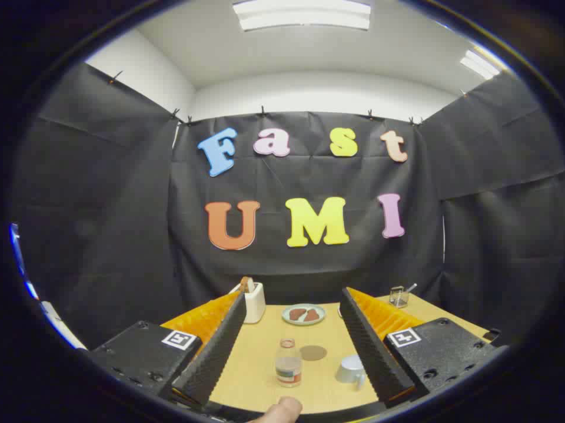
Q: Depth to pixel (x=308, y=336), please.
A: 21.8 in
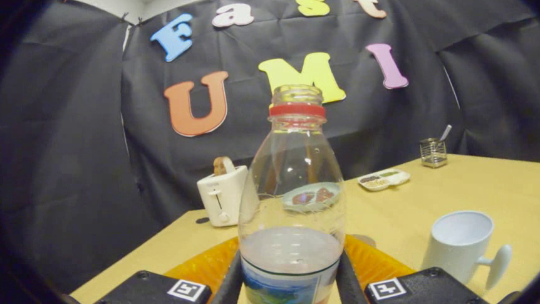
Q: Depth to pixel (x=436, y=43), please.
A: 29.6 in
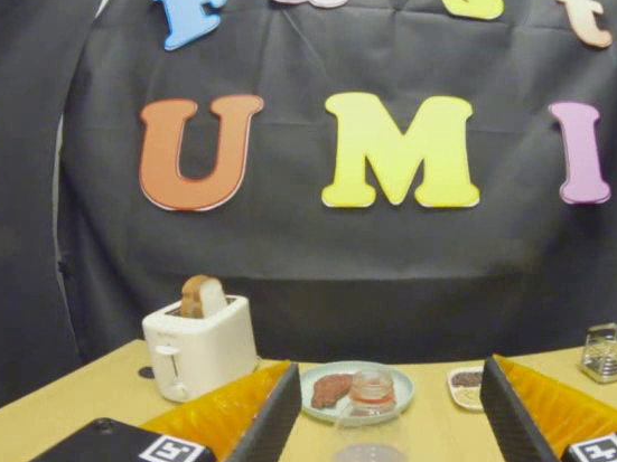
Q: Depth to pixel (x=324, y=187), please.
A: 30.2 in
